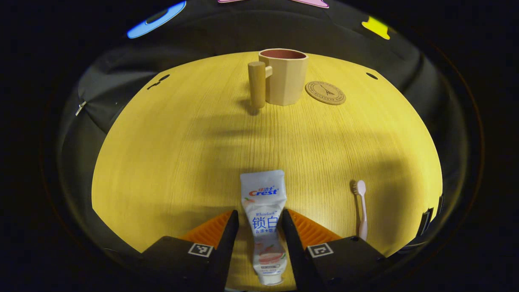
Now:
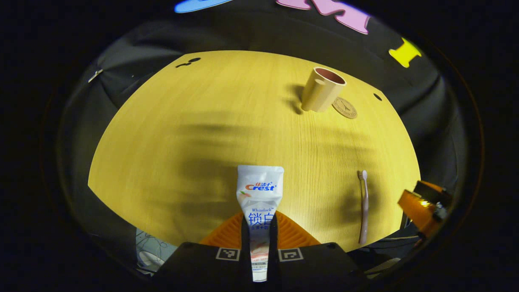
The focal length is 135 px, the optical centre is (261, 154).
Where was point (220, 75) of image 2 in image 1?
[181, 88]
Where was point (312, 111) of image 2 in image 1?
[275, 106]
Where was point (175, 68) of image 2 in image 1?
[147, 89]
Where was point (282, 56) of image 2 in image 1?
[252, 53]
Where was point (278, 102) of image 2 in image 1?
[232, 104]
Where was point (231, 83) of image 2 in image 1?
[188, 95]
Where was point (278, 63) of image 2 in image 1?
[244, 61]
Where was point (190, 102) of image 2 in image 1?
[151, 124]
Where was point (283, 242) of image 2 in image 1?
on the gripper
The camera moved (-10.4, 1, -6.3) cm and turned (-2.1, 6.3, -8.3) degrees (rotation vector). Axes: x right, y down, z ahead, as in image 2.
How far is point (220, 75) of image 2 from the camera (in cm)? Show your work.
Match in image 1: (181, 88)
Lens distortion: too large to triangulate
Estimated depth ≈ 32.5 cm
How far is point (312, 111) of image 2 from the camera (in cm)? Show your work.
Match in image 1: (275, 106)
Lens distortion: too large to triangulate
Estimated depth ≈ 29.2 cm
